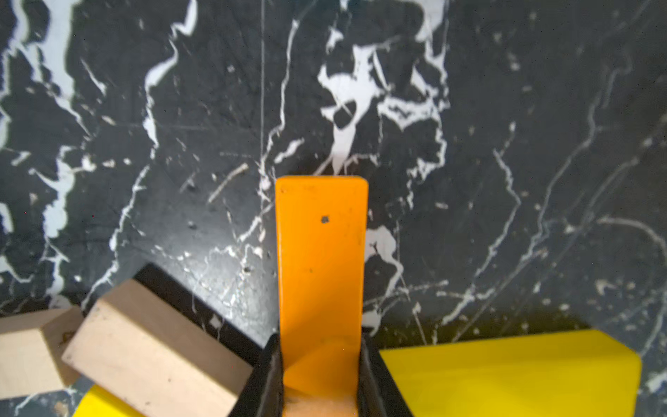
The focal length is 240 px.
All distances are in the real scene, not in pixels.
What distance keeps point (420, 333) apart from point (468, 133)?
7.4cm

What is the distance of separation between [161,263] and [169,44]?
73 millimetres

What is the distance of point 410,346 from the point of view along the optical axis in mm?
98

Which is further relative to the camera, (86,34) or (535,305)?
(535,305)

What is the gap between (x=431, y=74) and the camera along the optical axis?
0.262ft

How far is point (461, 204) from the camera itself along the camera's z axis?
0.289ft

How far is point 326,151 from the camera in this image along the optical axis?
0.083 meters

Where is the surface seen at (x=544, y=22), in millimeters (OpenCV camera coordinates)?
(67, -55, 78)

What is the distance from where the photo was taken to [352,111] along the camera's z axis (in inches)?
3.19

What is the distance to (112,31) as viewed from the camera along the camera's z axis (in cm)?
7.4

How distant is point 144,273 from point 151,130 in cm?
5.1

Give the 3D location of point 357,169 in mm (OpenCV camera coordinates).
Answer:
(8, -13, 85)

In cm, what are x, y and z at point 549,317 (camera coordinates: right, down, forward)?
(8.6, 4.1, 9.8)

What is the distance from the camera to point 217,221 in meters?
0.086

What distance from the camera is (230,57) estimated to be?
3.03 inches

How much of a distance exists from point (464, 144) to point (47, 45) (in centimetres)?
14.4

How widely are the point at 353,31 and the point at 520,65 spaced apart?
0.183 ft

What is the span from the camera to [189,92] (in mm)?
79

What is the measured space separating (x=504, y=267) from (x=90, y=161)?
0.517ft
